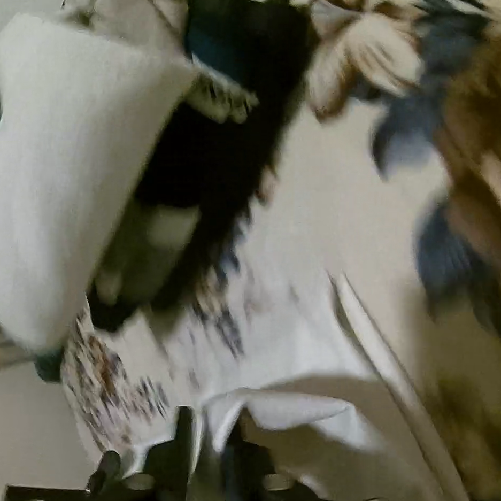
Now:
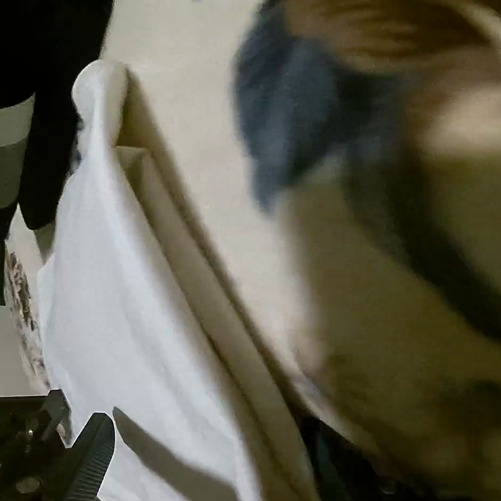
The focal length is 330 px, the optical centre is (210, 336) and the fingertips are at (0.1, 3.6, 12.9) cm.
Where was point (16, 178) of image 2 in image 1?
[169, 268]
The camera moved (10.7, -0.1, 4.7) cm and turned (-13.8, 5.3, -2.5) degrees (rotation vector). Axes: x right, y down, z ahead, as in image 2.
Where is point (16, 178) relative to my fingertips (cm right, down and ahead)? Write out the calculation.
In image 1: (169, 268)
Lens distortion: too large to triangulate
Depth ≈ 19.9 cm
Right of the camera ≈ -14.9 cm
Down from the camera ≈ -12.2 cm
From the fingertips = (right, down, depth) - fingertips = (-14.9, -12.2, 19.9) - (0.1, 3.6, 12.9) = (-15.0, -15.8, 7.0) cm
Would the fingertips close on that exact spot? no
